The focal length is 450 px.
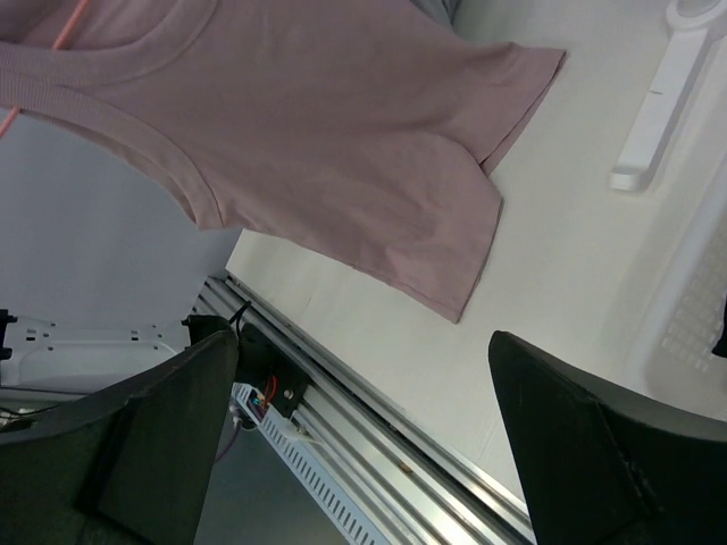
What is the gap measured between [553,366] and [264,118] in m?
0.39

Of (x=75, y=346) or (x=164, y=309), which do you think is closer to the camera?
(x=75, y=346)

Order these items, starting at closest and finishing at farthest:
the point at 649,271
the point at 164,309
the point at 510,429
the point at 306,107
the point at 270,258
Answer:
the point at 510,429 < the point at 649,271 < the point at 306,107 < the point at 270,258 < the point at 164,309

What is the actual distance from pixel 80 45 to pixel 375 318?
1.353 feet

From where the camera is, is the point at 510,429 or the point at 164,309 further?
the point at 164,309

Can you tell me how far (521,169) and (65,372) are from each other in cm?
57.5

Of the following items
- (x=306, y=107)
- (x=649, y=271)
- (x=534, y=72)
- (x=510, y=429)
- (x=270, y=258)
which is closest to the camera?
(x=510, y=429)

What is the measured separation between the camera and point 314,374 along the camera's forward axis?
636 millimetres

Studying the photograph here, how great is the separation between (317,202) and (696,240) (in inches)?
13.25

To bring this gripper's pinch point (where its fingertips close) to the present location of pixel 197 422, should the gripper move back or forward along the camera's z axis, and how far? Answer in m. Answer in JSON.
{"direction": "back", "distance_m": 0.038}

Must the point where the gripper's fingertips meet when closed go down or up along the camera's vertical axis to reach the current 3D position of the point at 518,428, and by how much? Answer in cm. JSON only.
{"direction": "down", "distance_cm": 2.2}

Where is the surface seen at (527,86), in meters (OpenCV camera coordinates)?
(0.181, -0.217, 0.502)

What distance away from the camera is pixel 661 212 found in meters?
0.40

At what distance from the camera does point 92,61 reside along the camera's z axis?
331mm

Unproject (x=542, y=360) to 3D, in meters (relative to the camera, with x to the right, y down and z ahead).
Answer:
(0.043, 0.020, 0.108)

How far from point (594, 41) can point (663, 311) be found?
35.5 cm

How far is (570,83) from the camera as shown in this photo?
0.49 meters

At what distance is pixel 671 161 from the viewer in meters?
0.40

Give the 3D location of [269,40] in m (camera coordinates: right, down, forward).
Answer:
(-0.088, -0.213, 0.396)

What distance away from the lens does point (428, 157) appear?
53.4cm

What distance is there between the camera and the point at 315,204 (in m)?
0.48

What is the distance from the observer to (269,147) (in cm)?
43.8

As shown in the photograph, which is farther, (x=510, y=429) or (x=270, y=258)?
(x=270, y=258)

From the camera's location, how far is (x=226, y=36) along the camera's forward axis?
375 mm

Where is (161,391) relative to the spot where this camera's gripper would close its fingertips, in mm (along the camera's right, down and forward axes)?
(-42, 5, -56)

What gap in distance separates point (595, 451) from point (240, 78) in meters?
0.41

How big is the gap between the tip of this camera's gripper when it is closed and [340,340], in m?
0.48
